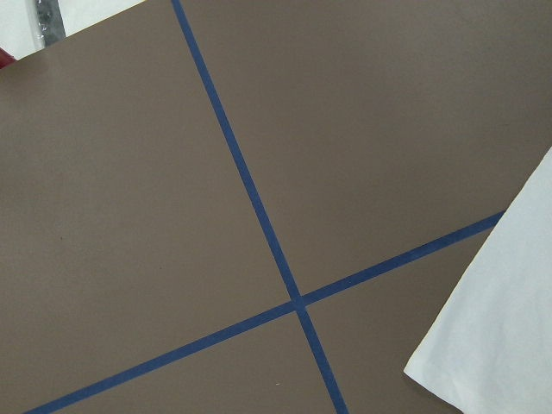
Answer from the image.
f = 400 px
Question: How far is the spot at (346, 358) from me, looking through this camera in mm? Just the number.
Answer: 366

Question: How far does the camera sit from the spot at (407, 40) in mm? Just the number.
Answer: 428

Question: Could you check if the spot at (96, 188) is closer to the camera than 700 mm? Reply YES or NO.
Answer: YES

